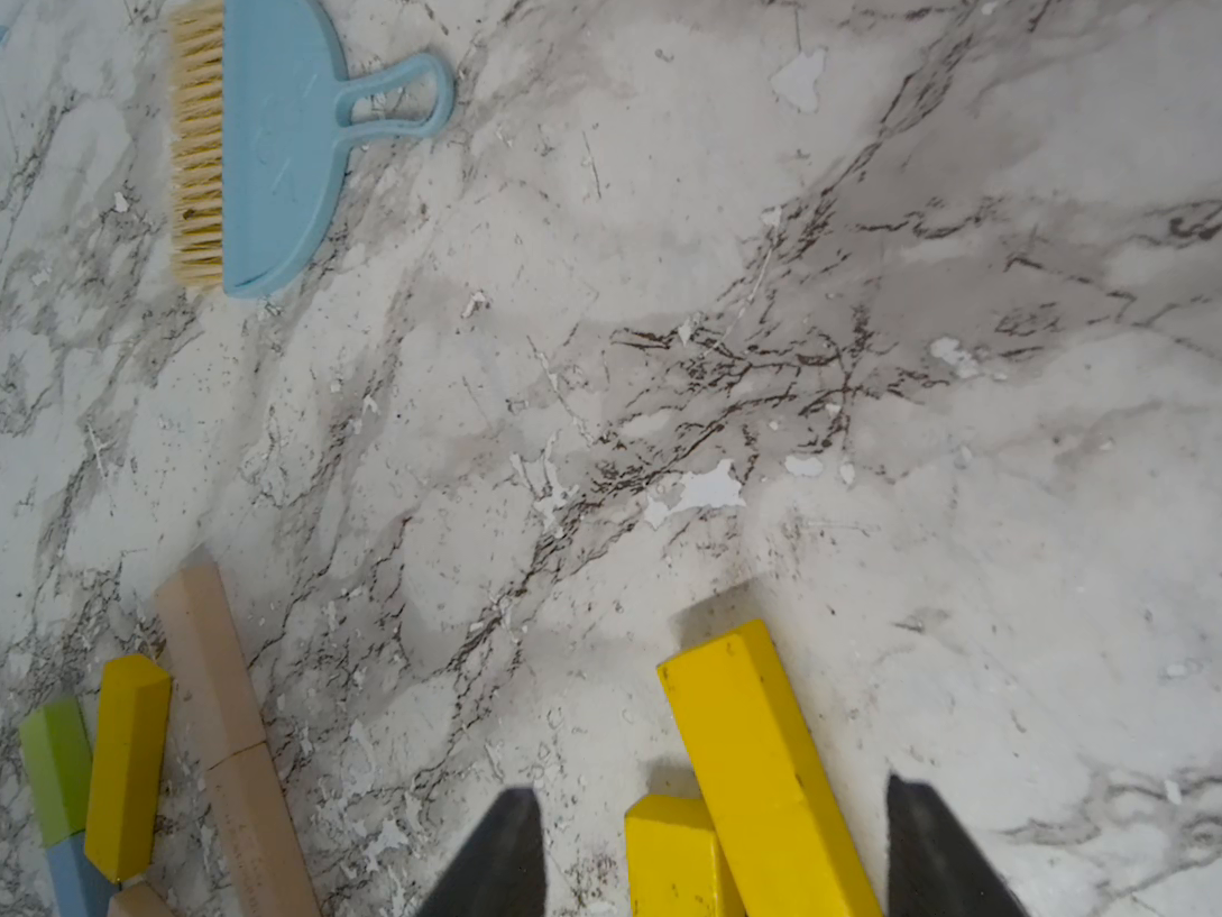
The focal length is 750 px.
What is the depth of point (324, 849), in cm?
29.8
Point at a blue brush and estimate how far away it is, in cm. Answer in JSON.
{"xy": [266, 99], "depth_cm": 29.8}
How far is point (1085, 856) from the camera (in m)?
0.17
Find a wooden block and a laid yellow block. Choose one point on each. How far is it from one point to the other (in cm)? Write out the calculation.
Wooden block: pixel (221, 712), depth ≈ 30.4 cm
Laid yellow block: pixel (139, 688), depth ≈ 33.3 cm
Difference across the image ≈ 5.5 cm
Depth difference = 33.3 − 30.4 = 2.9 cm
Total distance = √(difference across the image² + depth difference²) = √(5.5² + 2.9²) = 6.2 cm
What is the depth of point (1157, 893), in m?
0.17
